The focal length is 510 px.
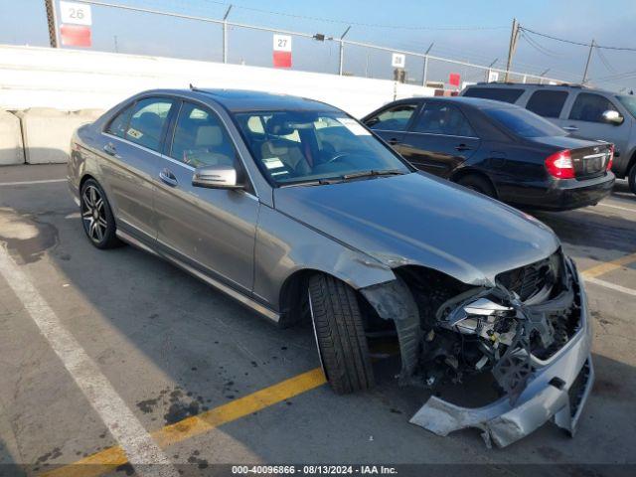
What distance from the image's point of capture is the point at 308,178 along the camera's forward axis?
11.3 ft

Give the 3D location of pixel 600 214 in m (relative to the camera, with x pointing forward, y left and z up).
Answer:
(7.85, -4.35, 0.37)

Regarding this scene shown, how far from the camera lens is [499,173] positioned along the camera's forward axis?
6109 mm

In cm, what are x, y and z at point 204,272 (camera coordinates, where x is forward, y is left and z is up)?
(368, 82, -25)

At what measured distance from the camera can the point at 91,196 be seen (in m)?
4.97

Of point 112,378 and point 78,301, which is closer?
point 112,378

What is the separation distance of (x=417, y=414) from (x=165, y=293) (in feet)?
7.77

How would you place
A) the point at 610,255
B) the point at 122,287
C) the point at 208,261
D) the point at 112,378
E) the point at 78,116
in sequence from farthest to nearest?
the point at 78,116 > the point at 610,255 > the point at 122,287 > the point at 208,261 > the point at 112,378

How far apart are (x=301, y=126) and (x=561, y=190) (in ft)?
11.5

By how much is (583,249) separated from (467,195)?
3115 mm

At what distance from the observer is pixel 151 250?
4238mm

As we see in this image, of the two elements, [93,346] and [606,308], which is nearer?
[93,346]

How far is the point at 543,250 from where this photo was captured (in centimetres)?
294

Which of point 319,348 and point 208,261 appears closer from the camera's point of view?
point 319,348

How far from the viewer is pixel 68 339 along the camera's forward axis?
3443 millimetres

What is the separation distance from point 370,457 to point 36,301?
9.58 feet

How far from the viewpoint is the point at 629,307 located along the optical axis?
4.38 metres

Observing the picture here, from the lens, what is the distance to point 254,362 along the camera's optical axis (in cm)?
327

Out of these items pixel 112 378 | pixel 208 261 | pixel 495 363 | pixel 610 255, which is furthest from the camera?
pixel 610 255

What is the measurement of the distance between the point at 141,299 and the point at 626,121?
8.76m

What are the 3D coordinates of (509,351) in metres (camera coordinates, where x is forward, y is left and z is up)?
(2.49, -0.93, -0.55)

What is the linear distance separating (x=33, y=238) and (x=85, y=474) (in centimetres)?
379

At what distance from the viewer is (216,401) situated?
9.42 feet
